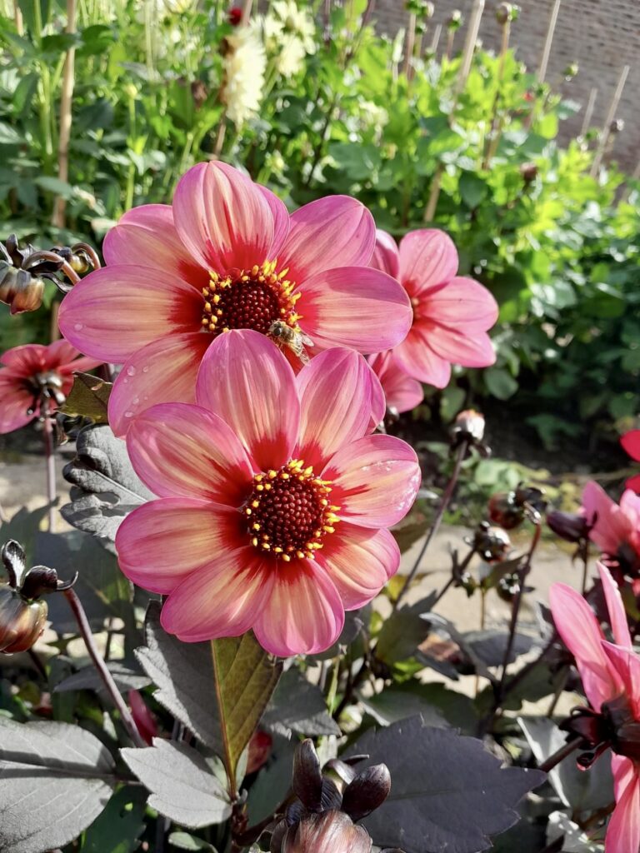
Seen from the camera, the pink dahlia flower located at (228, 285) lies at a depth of 29cm.
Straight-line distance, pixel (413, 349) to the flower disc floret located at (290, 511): 9cm.
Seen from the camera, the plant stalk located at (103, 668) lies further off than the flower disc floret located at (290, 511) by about 6cm.
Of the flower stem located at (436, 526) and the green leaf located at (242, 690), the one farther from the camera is the flower stem.
